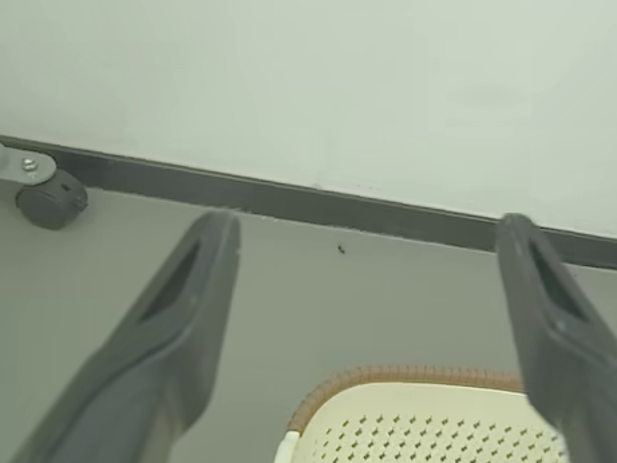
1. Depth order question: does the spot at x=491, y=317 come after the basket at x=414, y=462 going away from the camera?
yes
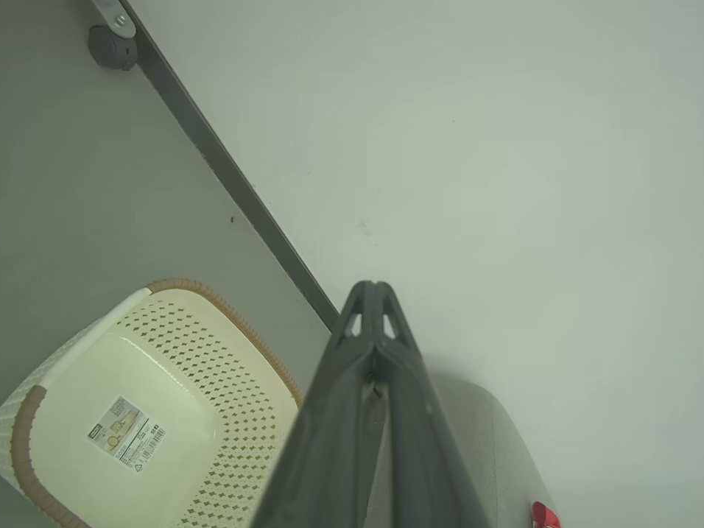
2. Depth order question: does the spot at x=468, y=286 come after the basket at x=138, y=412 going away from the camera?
yes
